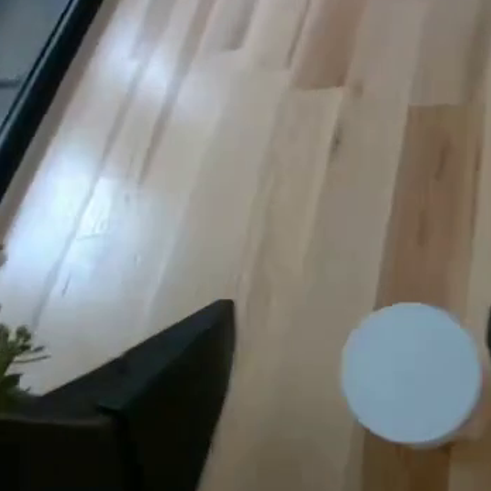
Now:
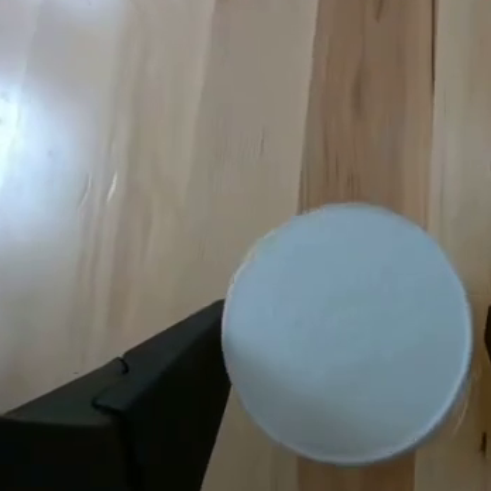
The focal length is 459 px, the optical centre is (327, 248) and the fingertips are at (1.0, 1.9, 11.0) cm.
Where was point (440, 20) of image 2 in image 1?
[480, 188]
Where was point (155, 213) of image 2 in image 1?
[274, 293]
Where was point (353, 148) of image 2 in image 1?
[416, 266]
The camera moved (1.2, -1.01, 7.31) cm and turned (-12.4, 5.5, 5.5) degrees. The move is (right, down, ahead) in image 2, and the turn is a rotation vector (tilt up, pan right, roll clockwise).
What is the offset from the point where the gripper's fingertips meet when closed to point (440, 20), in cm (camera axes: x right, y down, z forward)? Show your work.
In image 1: (480, 188)
Lens distortion: small
Corrected for the turn = (480, 188) rotated by (12.4, -5.5, -5.5) degrees = (428, 72)
Parallax in y = 72 − 20 = 52 px
Pixels from centre = 72 − 248 = -176 px
Depth = (focal length × move down − pixels from centre × move ahead) / parallax = (459 × (-1.01) − (-176) × 7.31) / 52 = (-463.59 − (-1286.56)) / 52 = 822.97 / 52 = 15.8 cm
Right of the camera = (x − centre x) × depth / focal length = (440 − 327) × 15.8 / 459 = 3.9 cm
Down from the camera = (y − centre y) × depth / focal length = (20 − 248) × 15.8 / 459 = -7.8 cm
Offset = (right, down, depth) − fingertips = (3.9, -7.8, 15.8) − (1.0, 1.9, 11.0) = (2.9, -9.7, 4.8) cm
Between the fingers? no
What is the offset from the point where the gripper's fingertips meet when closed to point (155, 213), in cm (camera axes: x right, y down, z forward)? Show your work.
In image 1: (274, 293)
Lens distortion: small
Corrected for the turn = (274, 293) rotated by (12.4, -5.5, -5.5) degrees = (228, 200)
Parallax in x = 228 − 155 = 73 px
Pixels from centre = 228 − 327 = -99 px
Depth = (focal length × move right − pixels from centre × move ahead) / parallax = (459 × 1.2 − (-99) × 7.31) / 73 = (550.8 − (-723.69)) / 73 = 1274.49 / 73 = 17.5 cm
Right of the camera = (x − centre x) × depth / focal length = (155 − 327) × 17.5 / 459 = -6.6 cm
Down from the camera = (y − centre y) × depth / focal length = (213 − 248) × 17.5 / 459 = -1.3 cm
Offset = (right, down, depth) − fingertips = (-6.6, -1.3, 17.5) − (1.0, 1.9, 11.0) = (-7.6, -3.2, 6.5) cm
Between the fingers? no
